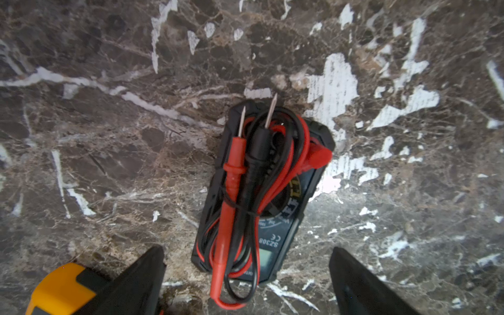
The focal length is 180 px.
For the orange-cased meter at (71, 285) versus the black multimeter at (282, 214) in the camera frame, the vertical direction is down.
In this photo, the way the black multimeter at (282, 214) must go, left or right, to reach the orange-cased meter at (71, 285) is left.
